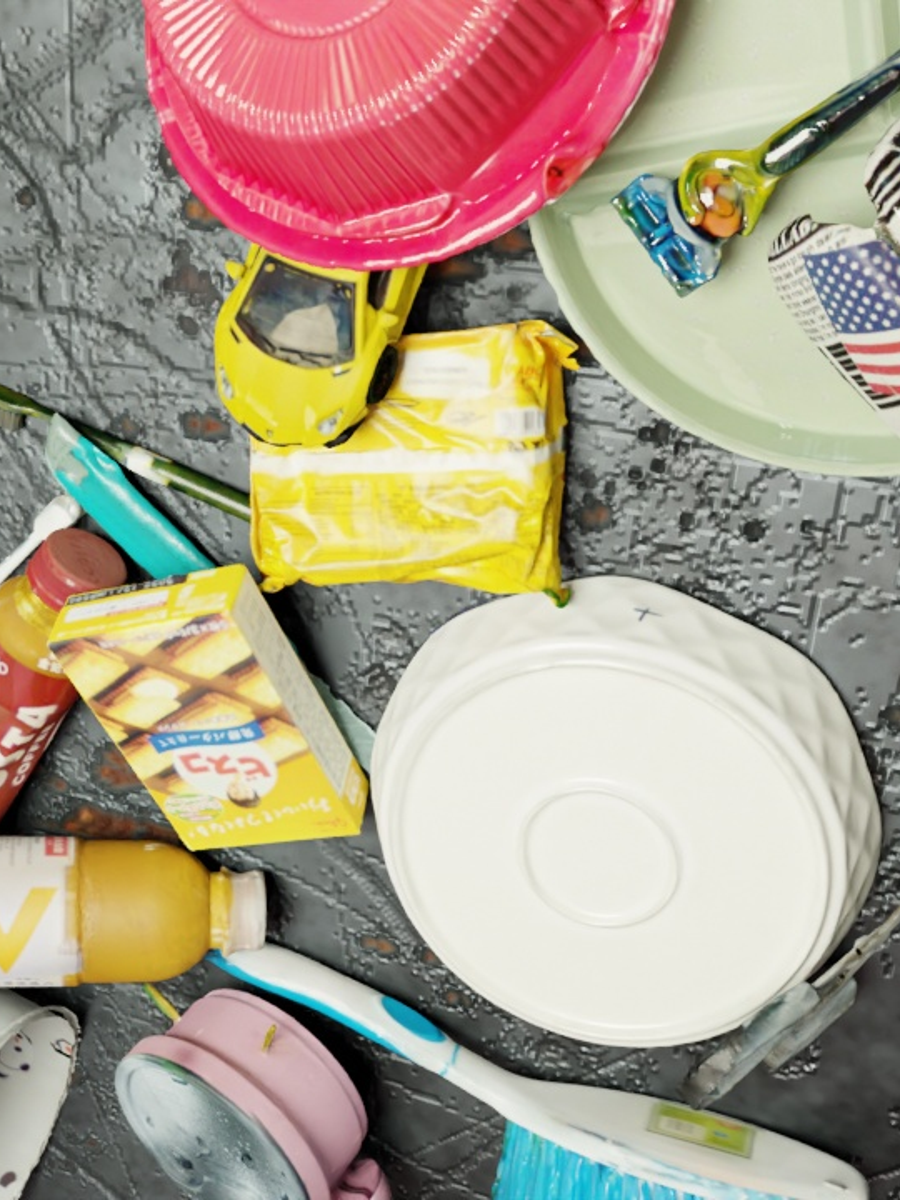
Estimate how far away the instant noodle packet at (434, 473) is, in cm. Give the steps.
Edge pixels: (250, 456), (565, 456)
True size across the view ≈ 12.2 cm
Size in the image = 565 − 250 = 315 px
Focal length ≈ 1530 px
Distance = focal length × true size ÷ size in the image = 1530 × 12.2 ÷ 315 = 59.3 cm
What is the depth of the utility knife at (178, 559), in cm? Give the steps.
Edge pixels: (38, 416), (369, 756)
True size across the view ≈ 20.6 cm
Size in the image = √((369 − 38)² + (756 − 416)²) = 475 px
Distance = focal length × true size ÷ size in the image = 1530 × 20.6 ÷ 475 = 66.4 cm
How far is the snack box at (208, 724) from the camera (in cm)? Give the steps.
Edge pixels: (133, 585), (288, 842)
True size across the view ≈ 12.8 cm
Size in the image = √((288 − 133)² + (842 − 585)²) = 300 px
Distance = focal length × true size ÷ size in the image = 1530 × 12.8 ÷ 300 = 65.3 cm
